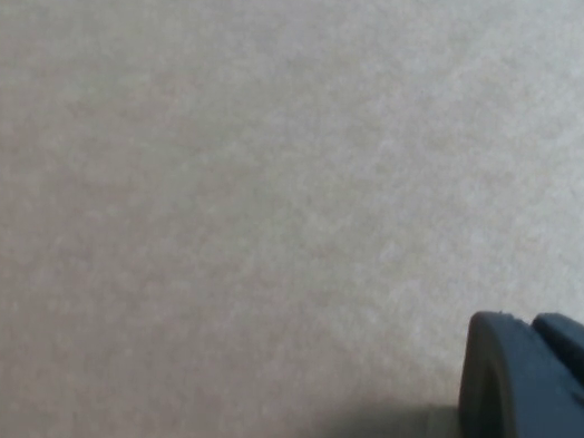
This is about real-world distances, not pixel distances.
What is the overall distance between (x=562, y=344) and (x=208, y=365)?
0.059 m

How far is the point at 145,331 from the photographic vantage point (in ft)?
0.408

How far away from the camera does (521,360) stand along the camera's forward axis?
97 millimetres

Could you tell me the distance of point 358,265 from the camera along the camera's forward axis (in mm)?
137

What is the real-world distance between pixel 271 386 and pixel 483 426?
3.7 centimetres

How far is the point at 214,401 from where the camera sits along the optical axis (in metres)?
0.119

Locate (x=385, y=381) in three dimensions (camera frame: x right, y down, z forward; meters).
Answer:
(0.017, 0.030, 0.125)

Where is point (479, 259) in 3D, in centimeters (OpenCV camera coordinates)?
(3.9, 0.8, 14.2)

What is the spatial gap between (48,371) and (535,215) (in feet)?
0.341

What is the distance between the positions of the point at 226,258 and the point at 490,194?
6.0 cm

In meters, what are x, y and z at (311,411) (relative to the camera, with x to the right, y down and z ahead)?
(0.003, 0.034, 0.120)

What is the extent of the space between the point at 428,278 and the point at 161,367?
0.182 ft

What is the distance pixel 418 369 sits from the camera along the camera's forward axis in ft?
0.417

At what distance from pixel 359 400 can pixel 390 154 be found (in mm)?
58

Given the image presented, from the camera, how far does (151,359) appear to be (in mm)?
122

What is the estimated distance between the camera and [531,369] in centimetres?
9.5

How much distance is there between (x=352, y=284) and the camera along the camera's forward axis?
5.31 inches

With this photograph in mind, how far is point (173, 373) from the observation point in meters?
0.121
